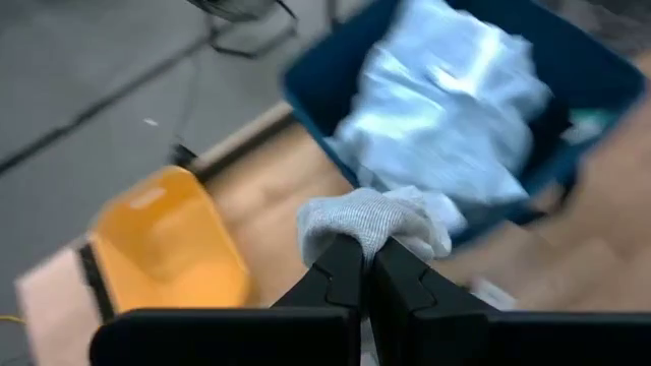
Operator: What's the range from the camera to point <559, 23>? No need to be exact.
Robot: 36 cm
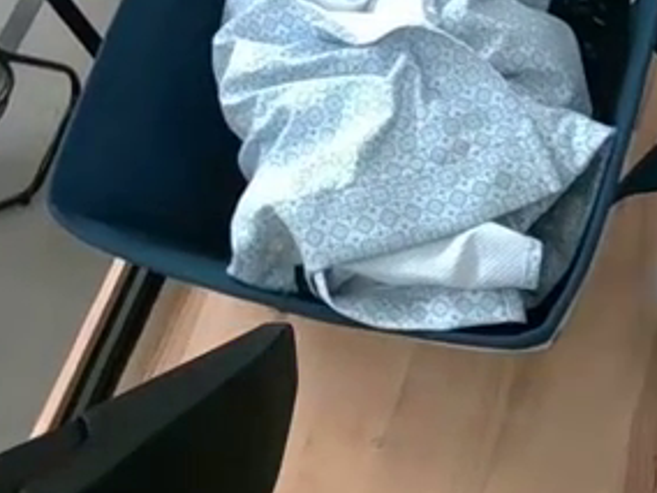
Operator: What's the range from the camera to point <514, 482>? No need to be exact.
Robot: 41 cm
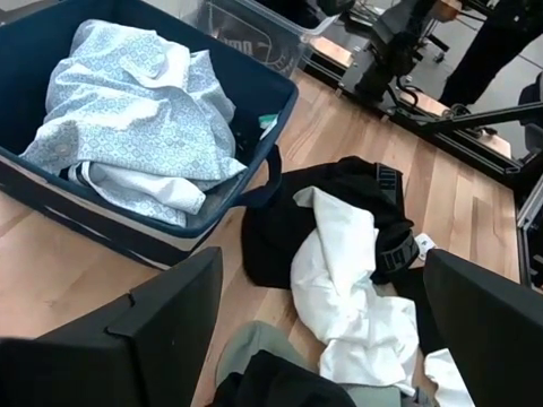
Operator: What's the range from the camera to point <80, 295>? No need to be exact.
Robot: 37 cm
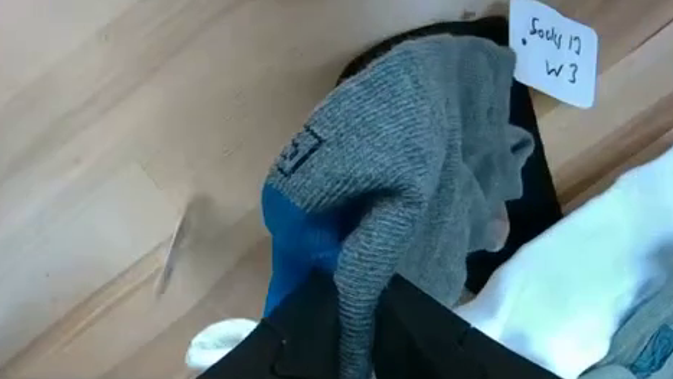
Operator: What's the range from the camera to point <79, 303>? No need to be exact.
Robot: 19 cm
